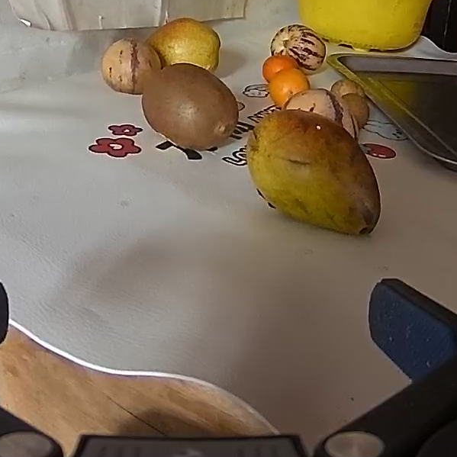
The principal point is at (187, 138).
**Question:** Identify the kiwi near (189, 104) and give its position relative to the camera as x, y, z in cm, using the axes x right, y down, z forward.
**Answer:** (0.1, -2.6, 34.2)

